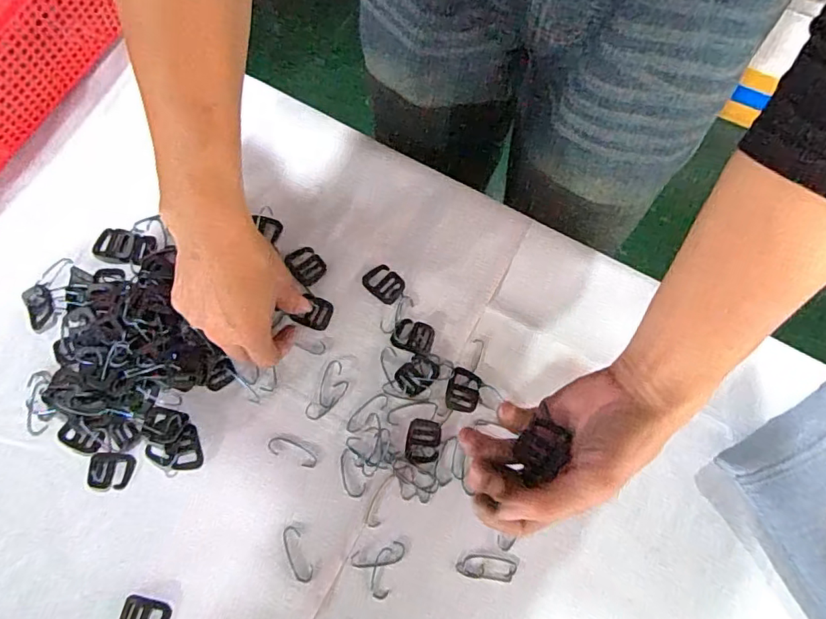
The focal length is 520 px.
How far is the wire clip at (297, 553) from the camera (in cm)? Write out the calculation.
Edges: (289, 525), (305, 583)
Physical size ~ 4.4 cm
Size in pixels = sqrt((305 - 289)**2 + (583 - 525)**2) = 60 px
Distance from the camera = focal length * physical size / size in pixels = 520 * 4.4 / 60 = 38.1 cm
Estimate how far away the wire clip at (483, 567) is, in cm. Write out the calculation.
Edges: (456, 563), (516, 570)
Physical size ~ 4.4 cm
Size in pixels = sqrt((516 - 456)**2 + (570 - 563)**2) = 60 px
Distance from the camera = focal length * physical size / size in pixels = 520 * 4.4 / 60 = 38.1 cm
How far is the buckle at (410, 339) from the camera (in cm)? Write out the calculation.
Edges: (392, 331), (433, 343)
Physical size ~ 3.4 cm
Size in pixels = sqrt((433 - 392)**2 + (343 - 331)**2) = 43 px
Distance from the camera = focal length * physical size / size in pixels = 520 * 3.4 / 43 = 41.1 cm
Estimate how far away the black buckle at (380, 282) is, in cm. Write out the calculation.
Edges: (369, 270), (400, 298)
Physical size ~ 3.5 cm
Size in pixels = sqrt((400 - 369)**2 + (298 - 270)**2) = 42 px
Distance from the camera = focal length * physical size / size in pixels = 520 * 3.5 / 42 = 43.3 cm
